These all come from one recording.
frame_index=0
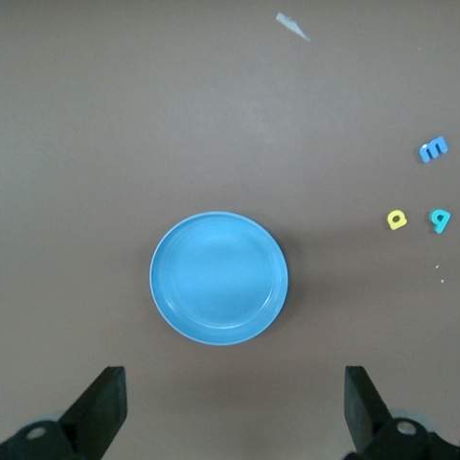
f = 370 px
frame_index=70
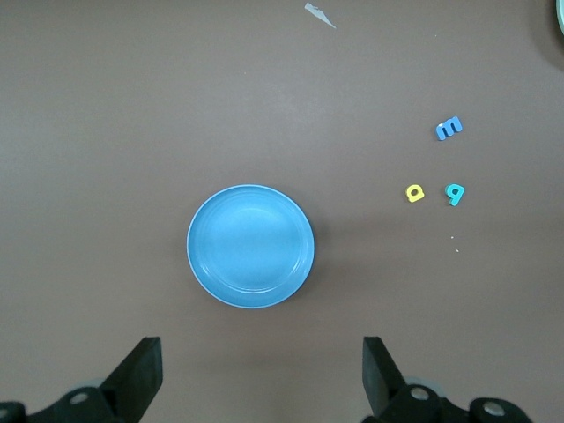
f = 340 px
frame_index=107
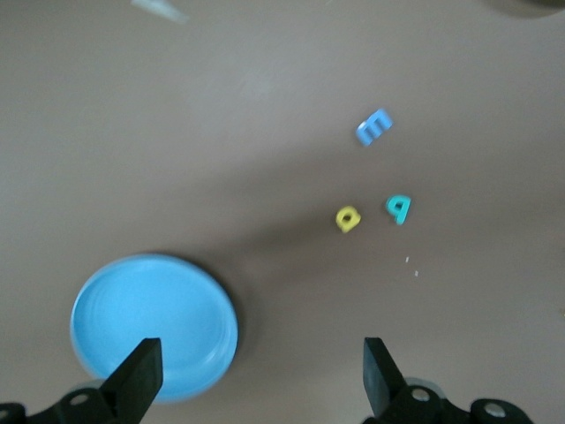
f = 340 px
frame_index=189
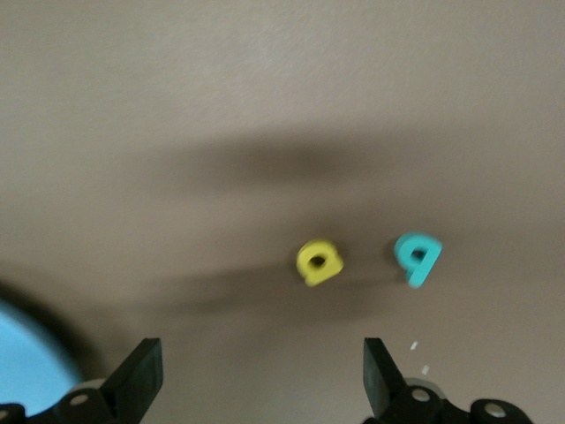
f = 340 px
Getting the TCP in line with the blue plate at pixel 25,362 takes 16.4 cm to the left and 4.2 cm down.
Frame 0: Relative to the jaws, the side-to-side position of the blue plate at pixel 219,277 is 4.9 cm to the left.
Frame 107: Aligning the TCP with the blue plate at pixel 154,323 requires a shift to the left.
